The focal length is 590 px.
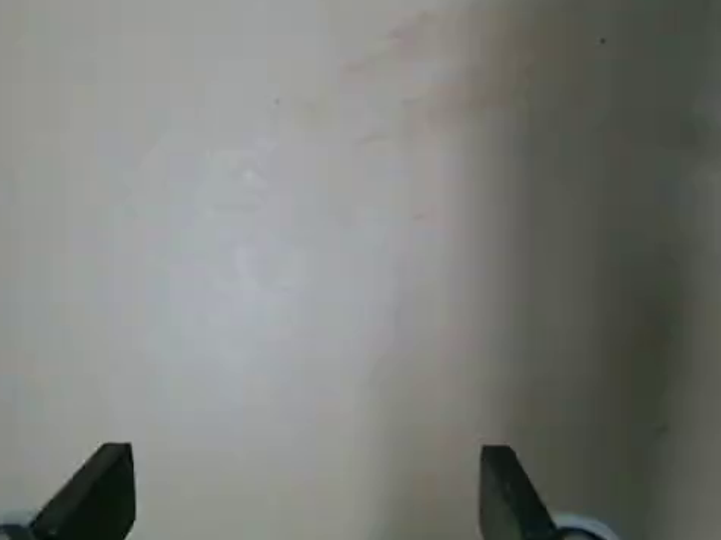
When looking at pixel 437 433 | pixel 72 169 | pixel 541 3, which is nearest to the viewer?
pixel 541 3

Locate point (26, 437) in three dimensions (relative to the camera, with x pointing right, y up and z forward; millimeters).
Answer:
(-373, -188, 645)

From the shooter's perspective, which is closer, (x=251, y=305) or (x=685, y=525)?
(x=251, y=305)

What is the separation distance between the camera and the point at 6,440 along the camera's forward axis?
25.44 inches

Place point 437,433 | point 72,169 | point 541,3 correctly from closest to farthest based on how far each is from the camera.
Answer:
point 541,3, point 72,169, point 437,433

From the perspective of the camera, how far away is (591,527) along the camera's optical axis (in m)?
0.653

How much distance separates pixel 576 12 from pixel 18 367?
66.2 cm

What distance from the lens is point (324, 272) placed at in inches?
23.18

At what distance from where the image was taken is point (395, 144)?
1.826ft

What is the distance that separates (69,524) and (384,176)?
1.583 feet

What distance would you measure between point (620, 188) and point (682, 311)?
0.467 ft

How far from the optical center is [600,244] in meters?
0.576

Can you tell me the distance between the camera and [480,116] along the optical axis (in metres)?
0.548

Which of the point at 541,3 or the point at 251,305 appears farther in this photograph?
the point at 251,305

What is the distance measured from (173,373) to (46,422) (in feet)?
0.529

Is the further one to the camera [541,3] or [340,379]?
[340,379]

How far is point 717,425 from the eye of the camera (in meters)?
0.620

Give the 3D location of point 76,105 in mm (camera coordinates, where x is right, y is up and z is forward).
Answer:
(-273, 159, 554)

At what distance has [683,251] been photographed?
1.890 feet

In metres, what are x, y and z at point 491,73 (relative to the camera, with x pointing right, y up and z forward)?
(0.119, 0.180, 0.539)

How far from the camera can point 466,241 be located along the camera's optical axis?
0.578m

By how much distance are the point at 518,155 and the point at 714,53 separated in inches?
7.54

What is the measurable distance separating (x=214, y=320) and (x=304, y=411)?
13.6 centimetres
